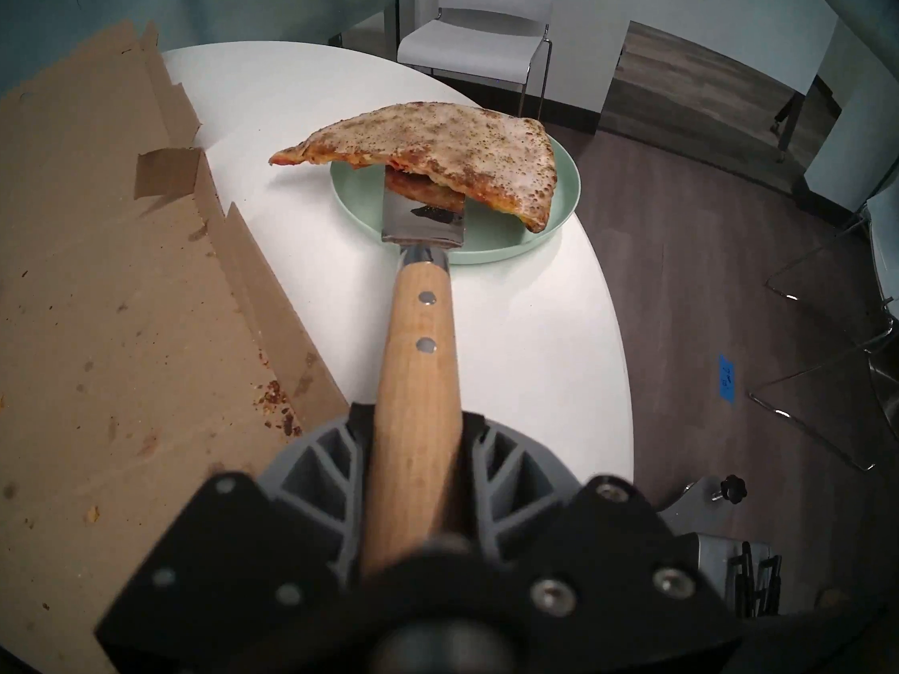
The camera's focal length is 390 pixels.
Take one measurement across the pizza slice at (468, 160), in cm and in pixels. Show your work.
Real span ≈ 15.9 cm
Edges: (325, 126), (557, 181)
Span in the image = √((557 − 325)² + (181 − 126)²) = 238 px
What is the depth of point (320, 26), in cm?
122.1
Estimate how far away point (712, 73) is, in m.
2.362
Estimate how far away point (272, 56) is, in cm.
46.7
